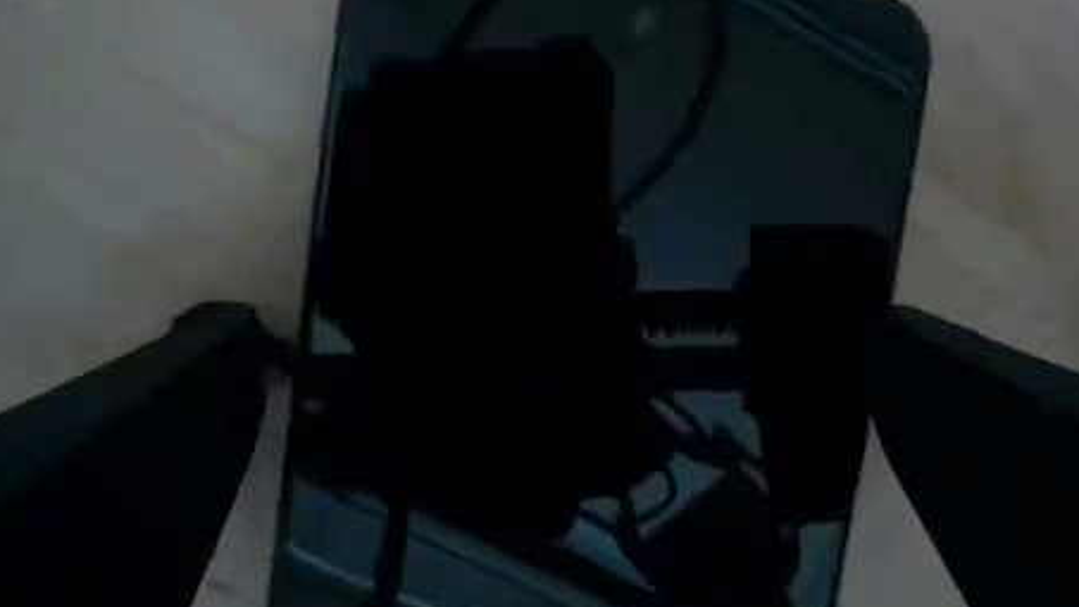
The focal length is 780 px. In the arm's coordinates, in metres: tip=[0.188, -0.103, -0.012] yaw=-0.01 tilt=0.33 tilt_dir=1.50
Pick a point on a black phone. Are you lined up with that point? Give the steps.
Black phone: pixel (615, 148)
Going straight down, the gripper lands at: (560, 330)
Offset right in the picture ≈ 0.006 m
Offset up in the picture ≈ 0.026 m
Picture right, in the arm's axes = (cos(yaw), sin(yaw)) = (cos(-0.01), sin(-0.01)) = (1.000, -0.010)
Picture up, in the arm's axes = (-sin(yaw), cos(yaw)) = (0.010, 1.000)
Move = offset right × picture right + offset up × picture up = 0.006 × (1.000, -0.010) + 0.026 × (0.010, 1.000) = (0.006, 0.026) m
New position = tip + move = (0.188, -0.103) + (0.006, 0.026) = (0.194, -0.077) m
Length of the move = √(0.006² + 0.026²) = 0.027 m
Lined up (within 0.02 m)? 0.027 ≥ 0.02, so no
